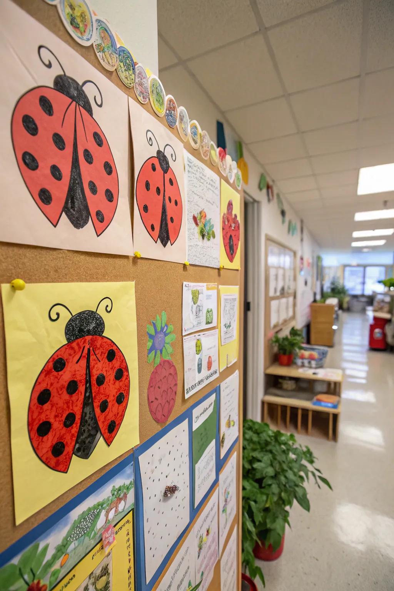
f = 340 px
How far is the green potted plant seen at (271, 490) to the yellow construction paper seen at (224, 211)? That's roughly 100.4 cm.
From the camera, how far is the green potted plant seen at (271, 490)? Somewhere near 123.8 cm.
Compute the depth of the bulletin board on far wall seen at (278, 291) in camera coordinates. I'd estimate 305.3 cm.
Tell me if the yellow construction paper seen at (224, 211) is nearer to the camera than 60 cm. No.
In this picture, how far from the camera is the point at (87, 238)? About 50.3 cm.
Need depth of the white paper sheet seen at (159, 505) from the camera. That's 66.3 cm.
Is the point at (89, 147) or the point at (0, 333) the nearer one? Should be the point at (0, 333).
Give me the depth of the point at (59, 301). Its depth is about 46.7 cm.
